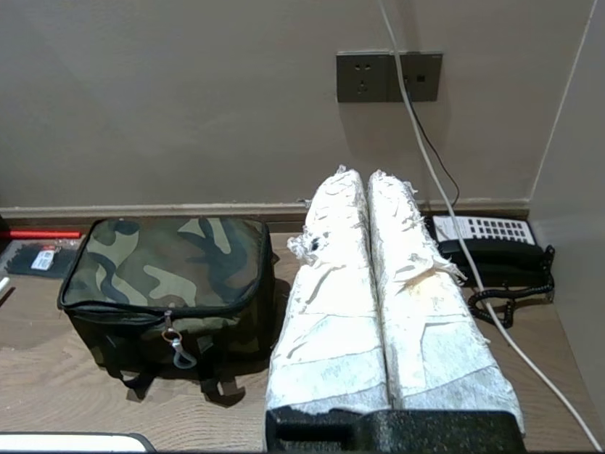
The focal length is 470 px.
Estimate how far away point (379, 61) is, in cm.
77.7
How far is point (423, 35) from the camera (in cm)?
75.1
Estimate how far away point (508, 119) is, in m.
0.85
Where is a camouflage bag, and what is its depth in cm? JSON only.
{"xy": [165, 299], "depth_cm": 72.1}
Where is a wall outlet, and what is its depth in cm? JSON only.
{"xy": [365, 69], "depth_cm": 78.8}
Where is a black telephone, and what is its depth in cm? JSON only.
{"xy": [513, 261], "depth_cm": 88.5}
